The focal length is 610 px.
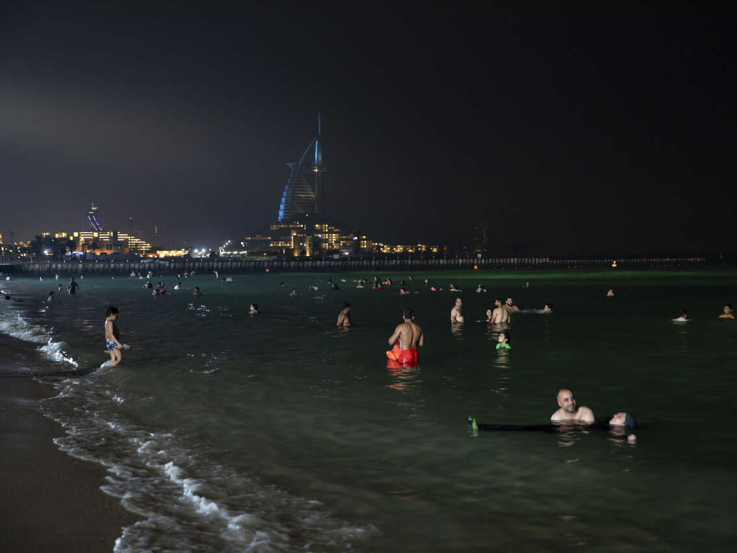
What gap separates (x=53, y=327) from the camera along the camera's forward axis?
2738 cm

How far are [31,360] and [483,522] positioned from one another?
15445 millimetres

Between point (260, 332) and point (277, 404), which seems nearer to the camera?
point (277, 404)

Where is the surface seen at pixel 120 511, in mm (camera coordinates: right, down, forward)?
(-2770, 2622, 6844)

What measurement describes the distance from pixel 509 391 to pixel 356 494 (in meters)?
6.91

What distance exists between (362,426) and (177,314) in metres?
24.9

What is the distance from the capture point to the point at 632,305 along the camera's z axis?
39554 mm

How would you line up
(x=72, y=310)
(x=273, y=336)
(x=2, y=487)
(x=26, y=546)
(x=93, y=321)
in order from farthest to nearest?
(x=72, y=310) → (x=93, y=321) → (x=273, y=336) → (x=2, y=487) → (x=26, y=546)

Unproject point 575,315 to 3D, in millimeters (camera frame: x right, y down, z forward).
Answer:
(11243, 2115, 32558)

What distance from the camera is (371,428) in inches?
417

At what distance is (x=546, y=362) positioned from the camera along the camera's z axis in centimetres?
1751

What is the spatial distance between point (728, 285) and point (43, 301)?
2637 inches

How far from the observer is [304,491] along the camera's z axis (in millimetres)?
7597

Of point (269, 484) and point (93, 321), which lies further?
point (93, 321)

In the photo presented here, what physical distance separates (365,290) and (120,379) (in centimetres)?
4343

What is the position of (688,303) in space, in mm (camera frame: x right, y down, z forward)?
(21701, 1858, 40597)

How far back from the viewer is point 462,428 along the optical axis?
34.5 feet

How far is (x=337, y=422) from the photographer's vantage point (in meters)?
11.1

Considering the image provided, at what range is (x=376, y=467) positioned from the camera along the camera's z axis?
8.55 metres

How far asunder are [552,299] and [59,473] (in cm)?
4198

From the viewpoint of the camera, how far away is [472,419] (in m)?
10.1

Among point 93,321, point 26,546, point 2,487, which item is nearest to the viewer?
point 26,546

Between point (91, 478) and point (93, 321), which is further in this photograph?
point (93, 321)
